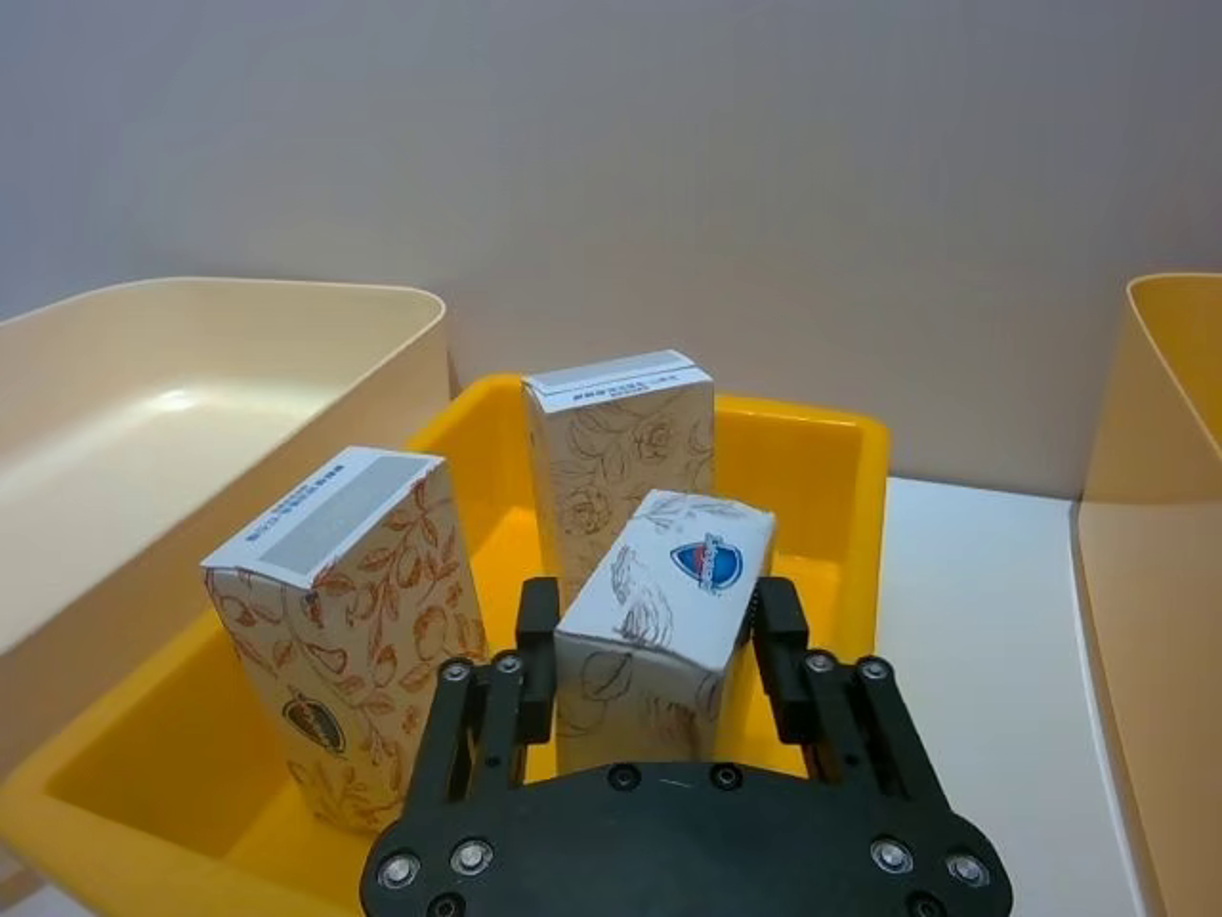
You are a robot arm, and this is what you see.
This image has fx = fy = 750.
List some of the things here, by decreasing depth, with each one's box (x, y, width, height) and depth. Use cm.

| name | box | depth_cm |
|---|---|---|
| beige plastic bin | [0, 279, 449, 497] | 46.7 |
| beige plastic bin | [1079, 275, 143, 642] | 23.3 |
| yellow plastic bin | [0, 376, 886, 541] | 19.5 |

